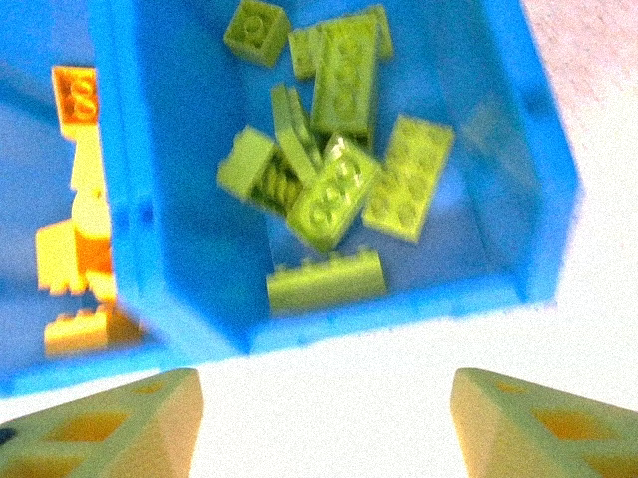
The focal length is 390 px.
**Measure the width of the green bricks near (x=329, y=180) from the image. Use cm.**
About 3.2 centimeters.

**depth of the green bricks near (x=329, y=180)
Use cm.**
Roughly 21.8 centimeters.

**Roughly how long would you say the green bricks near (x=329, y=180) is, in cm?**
I'd say 6.1 centimeters.

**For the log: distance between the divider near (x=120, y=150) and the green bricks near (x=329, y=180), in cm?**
approx 10.6 centimeters

